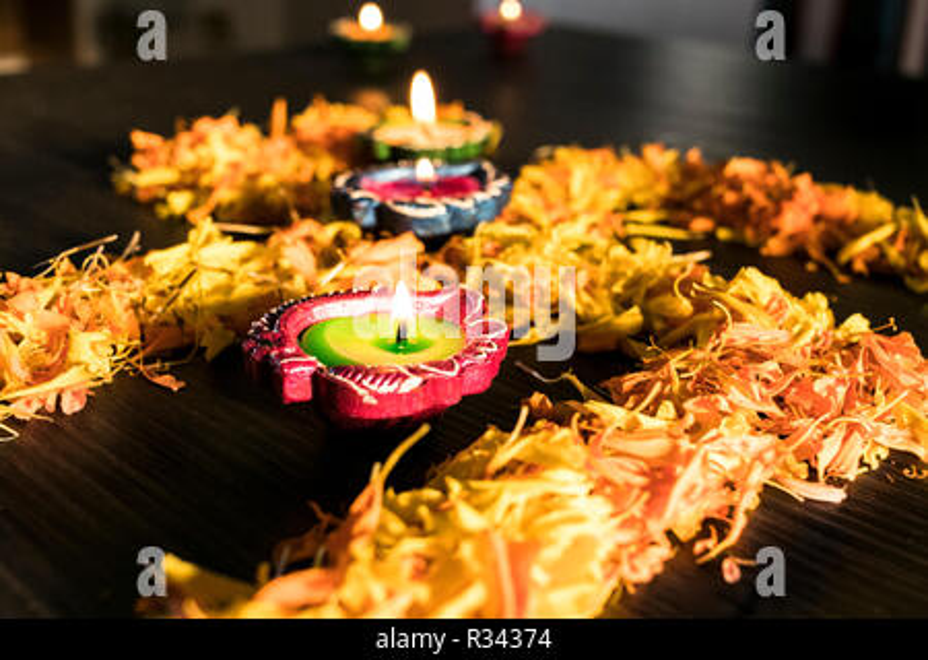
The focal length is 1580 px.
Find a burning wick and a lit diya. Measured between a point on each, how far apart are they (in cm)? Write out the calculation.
Burning wick: pixel (403, 314), depth ~ 48.0 cm
Lit diya: pixel (380, 351), depth ~ 48.3 cm
Gap across the image ~ 1.3 cm
Depth gap = 48.3 - 48.0 = 0.3 cm
Straight-line distance = sqrt(gap across the image**2 + depth gap**2) = sqrt(1.3**2 + 0.3**2) = 1.3 cm
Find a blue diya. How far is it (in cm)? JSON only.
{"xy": [421, 196], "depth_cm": 62.3}
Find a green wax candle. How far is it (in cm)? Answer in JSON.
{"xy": [380, 341], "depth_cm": 48.9}
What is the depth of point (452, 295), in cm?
50.3
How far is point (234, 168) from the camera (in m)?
0.694
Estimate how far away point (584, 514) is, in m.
0.428
